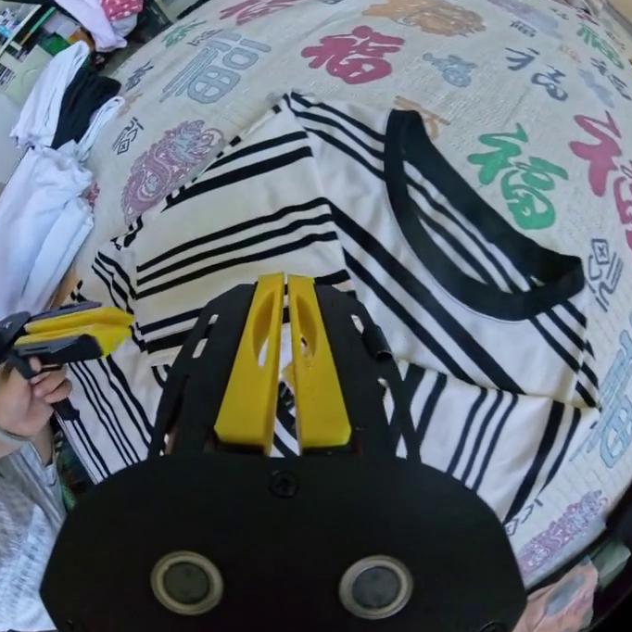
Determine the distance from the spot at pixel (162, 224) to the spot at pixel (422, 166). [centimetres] 23.0 cm.
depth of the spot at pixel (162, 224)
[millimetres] 204 mm.
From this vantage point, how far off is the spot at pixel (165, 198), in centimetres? 21.0 cm.
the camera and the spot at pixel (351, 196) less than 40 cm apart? Yes.
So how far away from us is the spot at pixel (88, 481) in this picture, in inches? 8.8 in.
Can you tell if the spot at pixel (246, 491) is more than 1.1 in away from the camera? Yes.
